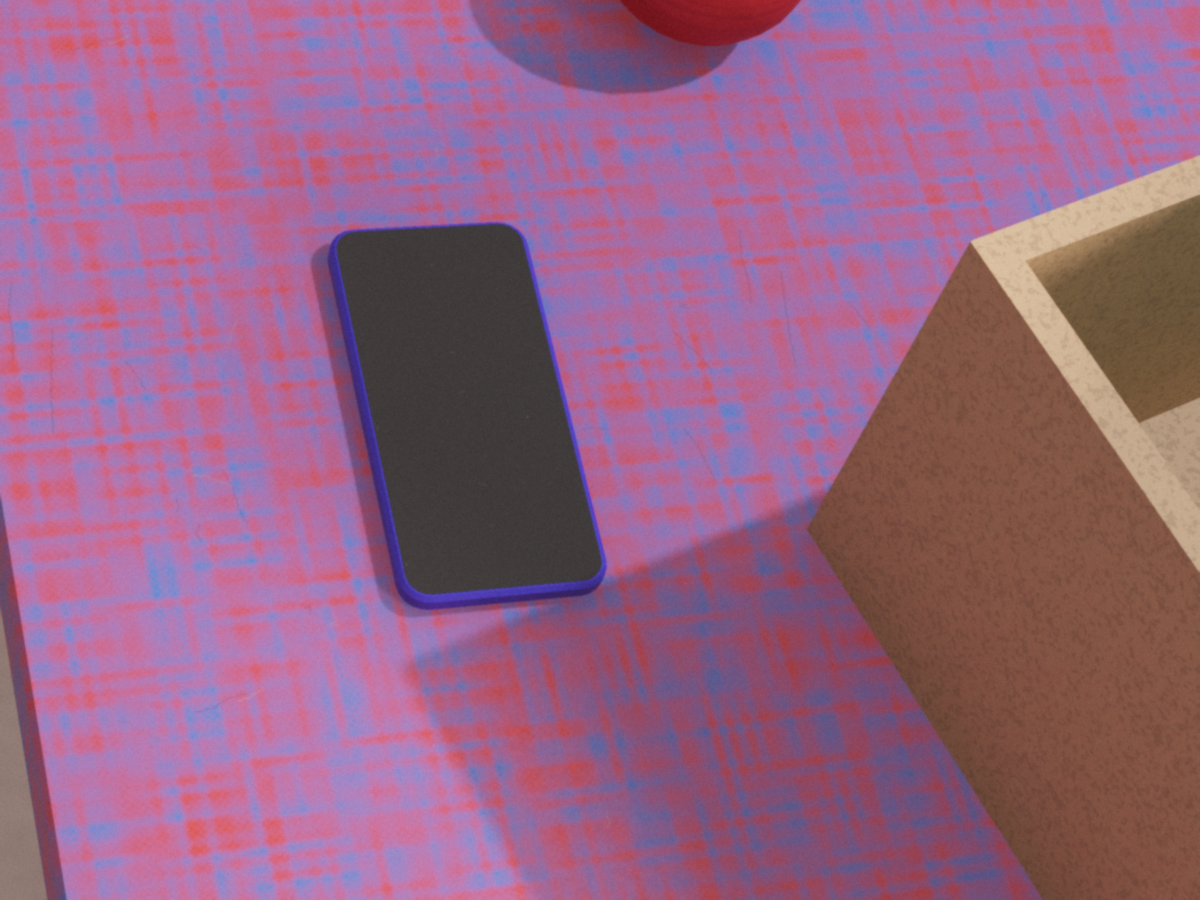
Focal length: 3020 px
The camera sees the spot at 1084,107 at a depth of 114.2 cm.
The camera sees the phone at pixel 464,416 at a depth of 99.8 cm.
The camera sees the spot at 827,559 at a depth of 101.0 cm.
The camera sees the spot at 631,146 at a depth of 108.3 cm.
The camera sees the spot at 892,366 at a depth of 105.9 cm.
The camera sees the spot at 853,531 at a depth of 98.9 cm.
The spot at 656,23 sits 108.4 cm from the camera.
